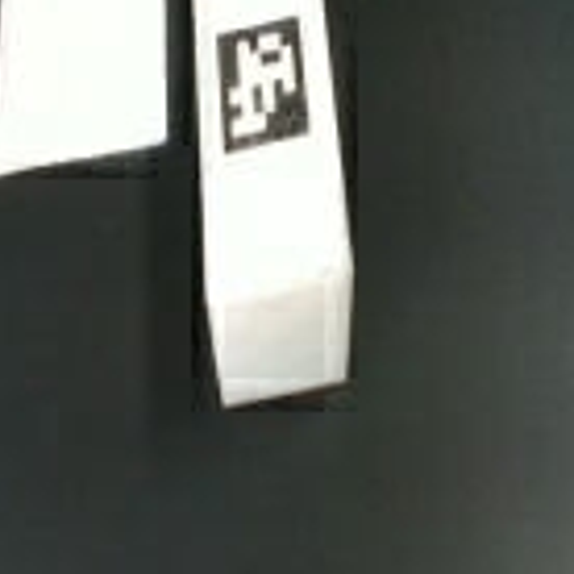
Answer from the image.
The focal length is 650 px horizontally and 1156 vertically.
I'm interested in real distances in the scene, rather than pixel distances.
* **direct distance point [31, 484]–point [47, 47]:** 77 mm.
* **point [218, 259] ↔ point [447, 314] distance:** 61 mm.
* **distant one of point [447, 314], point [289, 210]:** Point [447, 314].
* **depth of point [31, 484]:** 155 mm.
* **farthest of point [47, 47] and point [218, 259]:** Point [47, 47].
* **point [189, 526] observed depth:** 151 mm.
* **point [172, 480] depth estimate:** 154 mm.
